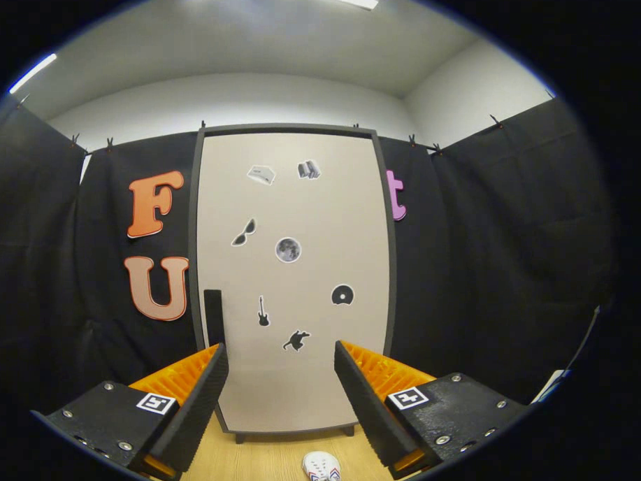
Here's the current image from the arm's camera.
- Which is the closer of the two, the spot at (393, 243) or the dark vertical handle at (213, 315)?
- the dark vertical handle at (213, 315)
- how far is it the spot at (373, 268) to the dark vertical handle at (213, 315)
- approximately 290 mm
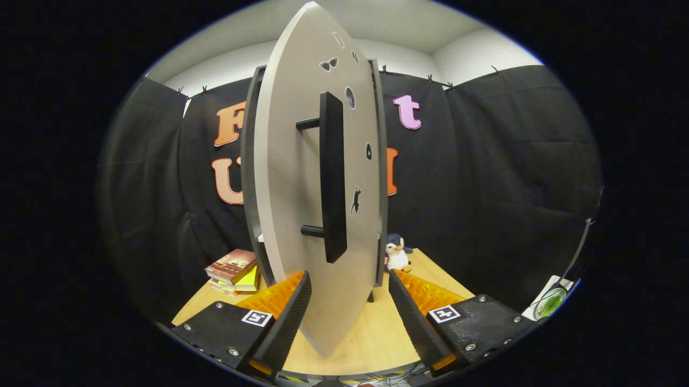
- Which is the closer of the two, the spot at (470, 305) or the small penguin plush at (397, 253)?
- the spot at (470, 305)
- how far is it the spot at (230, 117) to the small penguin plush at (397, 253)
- approximately 1180 mm
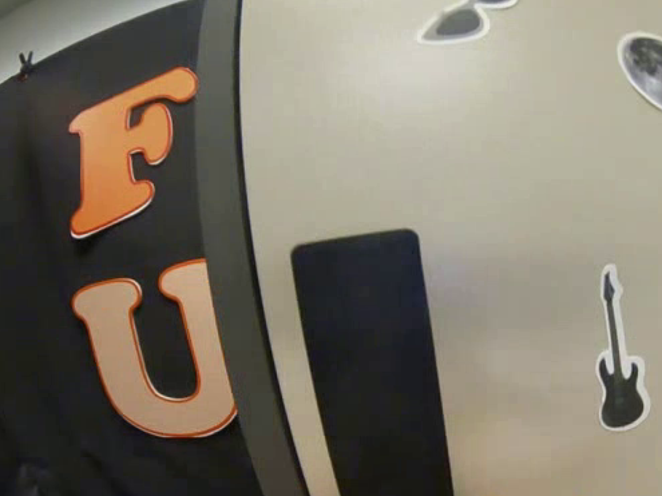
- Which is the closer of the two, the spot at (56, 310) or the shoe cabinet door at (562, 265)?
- the shoe cabinet door at (562, 265)
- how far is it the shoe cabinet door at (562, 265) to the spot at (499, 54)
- approximately 85 mm
